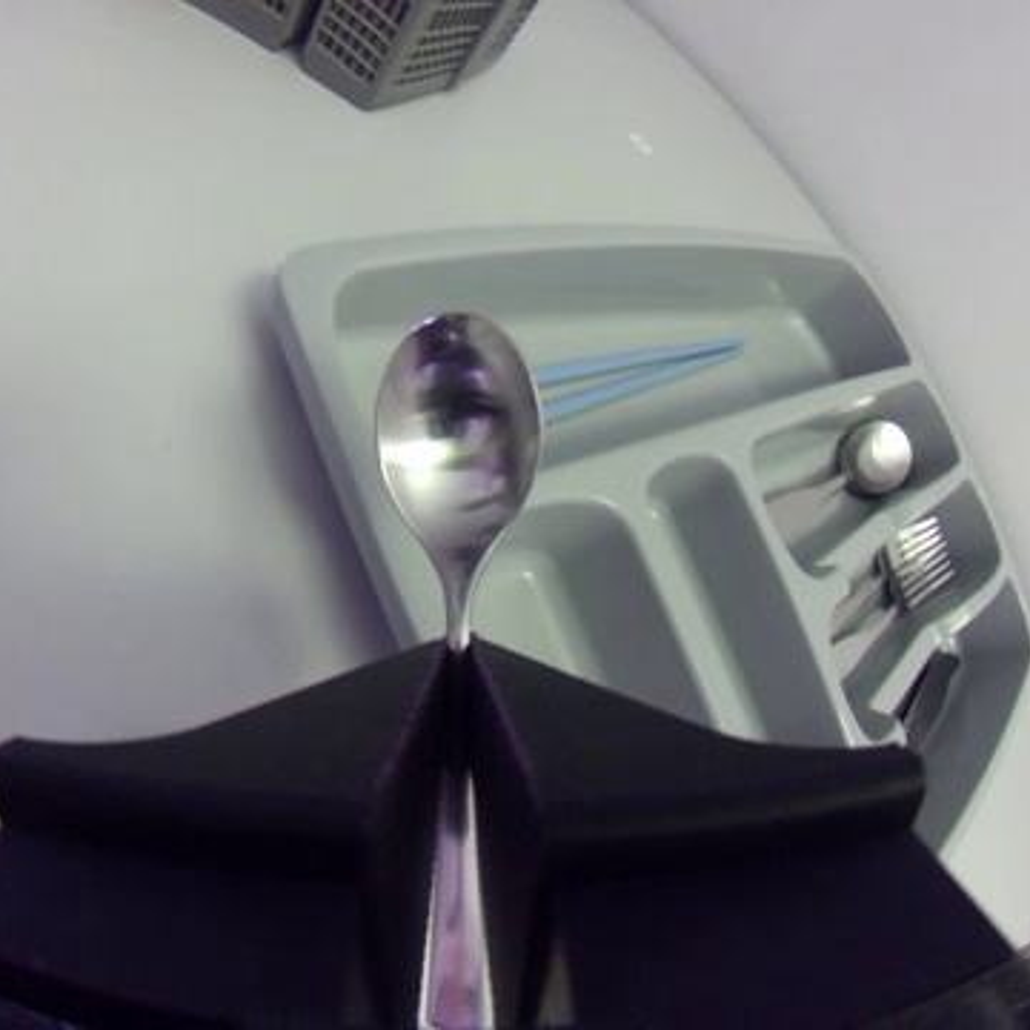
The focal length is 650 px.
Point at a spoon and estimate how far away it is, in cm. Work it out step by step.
Location: (430, 467)
Endpoints: (387, 483), (530, 483)
Size in pixels = 530 − 387 = 143 px
Real size ≈ 2.4 cm
Distance = focal length × real size / size in pixels = 650 × 2.4 / 143 = 10.9 cm
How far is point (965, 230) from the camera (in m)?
0.424
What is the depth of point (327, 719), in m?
0.062
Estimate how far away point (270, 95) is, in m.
0.245
